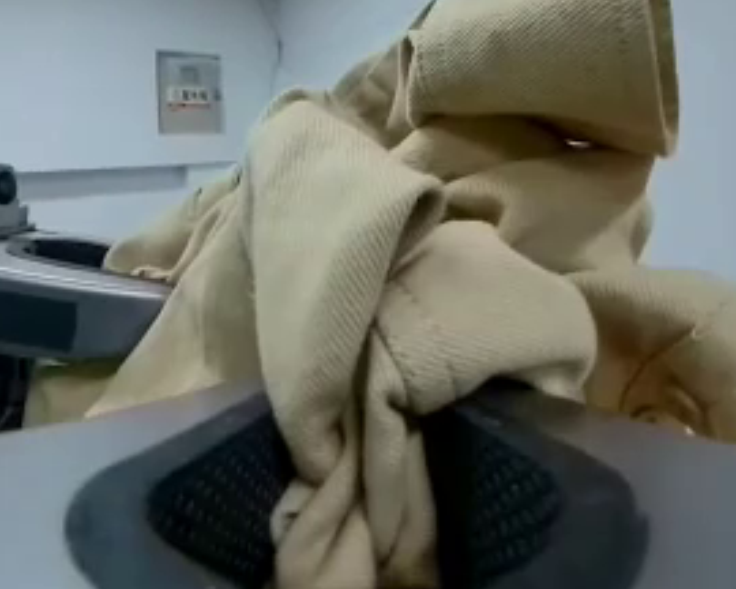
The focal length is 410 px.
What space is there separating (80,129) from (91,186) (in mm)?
349

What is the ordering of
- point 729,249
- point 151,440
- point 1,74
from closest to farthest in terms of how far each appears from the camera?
1. point 151,440
2. point 729,249
3. point 1,74

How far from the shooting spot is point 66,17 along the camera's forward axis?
1702 mm

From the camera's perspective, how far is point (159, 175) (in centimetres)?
237.7

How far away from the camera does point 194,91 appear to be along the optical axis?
7.644 ft

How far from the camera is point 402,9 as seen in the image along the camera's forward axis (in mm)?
1791

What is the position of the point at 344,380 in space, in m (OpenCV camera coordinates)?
(-0.005, 0.017, 0.085)

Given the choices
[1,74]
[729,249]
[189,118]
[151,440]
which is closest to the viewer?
[151,440]

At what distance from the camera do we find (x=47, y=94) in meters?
1.780

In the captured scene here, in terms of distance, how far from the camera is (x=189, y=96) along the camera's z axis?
7.611 feet

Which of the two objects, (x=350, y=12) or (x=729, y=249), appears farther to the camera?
(x=350, y=12)

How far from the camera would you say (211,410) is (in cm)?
8.5

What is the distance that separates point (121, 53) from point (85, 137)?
0.571 metres

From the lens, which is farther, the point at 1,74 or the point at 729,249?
the point at 1,74

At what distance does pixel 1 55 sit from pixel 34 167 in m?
0.666

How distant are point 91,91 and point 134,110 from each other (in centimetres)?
28.8

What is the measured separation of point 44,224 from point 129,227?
0.504 metres

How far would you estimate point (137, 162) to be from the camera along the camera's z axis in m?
2.218

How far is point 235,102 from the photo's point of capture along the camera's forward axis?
252.1 centimetres

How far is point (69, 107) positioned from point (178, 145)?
70.5cm

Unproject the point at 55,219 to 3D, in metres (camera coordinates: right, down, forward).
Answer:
(-1.818, -0.332, 2.054)

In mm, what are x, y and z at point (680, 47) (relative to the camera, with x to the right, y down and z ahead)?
(1115, -783, 1052)

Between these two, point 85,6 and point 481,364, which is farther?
point 85,6
